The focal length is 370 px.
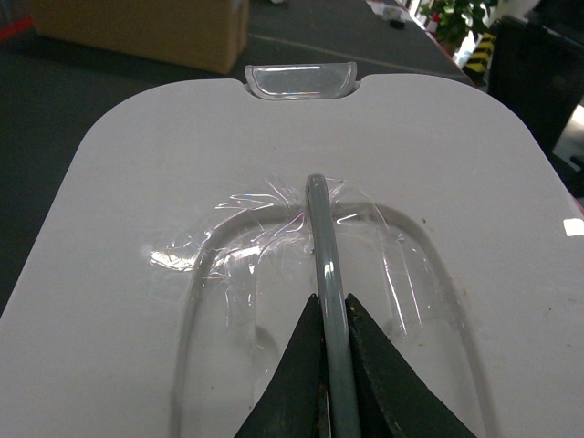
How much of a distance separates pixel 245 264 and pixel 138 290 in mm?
37

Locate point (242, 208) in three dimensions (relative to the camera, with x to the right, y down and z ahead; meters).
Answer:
(-0.023, -0.008, 0.147)

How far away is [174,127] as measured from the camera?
0.570 ft

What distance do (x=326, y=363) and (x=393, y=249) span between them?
0.073 meters

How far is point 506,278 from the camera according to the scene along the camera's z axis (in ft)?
0.445

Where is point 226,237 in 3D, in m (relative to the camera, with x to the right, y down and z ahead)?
(-0.028, 0.003, 0.140)

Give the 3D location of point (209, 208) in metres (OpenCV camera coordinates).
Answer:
(-0.036, -0.008, 0.146)

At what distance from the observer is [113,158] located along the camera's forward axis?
0.161m

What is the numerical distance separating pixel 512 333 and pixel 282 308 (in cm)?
7.7

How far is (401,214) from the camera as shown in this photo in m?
0.149

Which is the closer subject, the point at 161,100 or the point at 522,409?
the point at 522,409

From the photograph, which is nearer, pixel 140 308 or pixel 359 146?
pixel 140 308

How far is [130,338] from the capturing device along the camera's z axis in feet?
0.384

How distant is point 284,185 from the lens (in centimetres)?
15.5

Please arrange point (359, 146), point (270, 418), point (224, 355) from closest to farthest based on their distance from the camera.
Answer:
point (270, 418), point (224, 355), point (359, 146)

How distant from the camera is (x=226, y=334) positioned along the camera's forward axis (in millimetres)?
121

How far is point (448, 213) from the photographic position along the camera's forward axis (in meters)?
0.151

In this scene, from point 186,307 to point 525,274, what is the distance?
0.123m

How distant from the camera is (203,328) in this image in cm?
12.2

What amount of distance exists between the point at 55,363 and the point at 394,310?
10.9cm

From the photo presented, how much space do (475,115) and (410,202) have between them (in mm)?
77

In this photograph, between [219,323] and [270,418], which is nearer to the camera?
[270,418]

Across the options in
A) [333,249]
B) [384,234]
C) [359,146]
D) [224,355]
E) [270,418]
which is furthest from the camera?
[359,146]
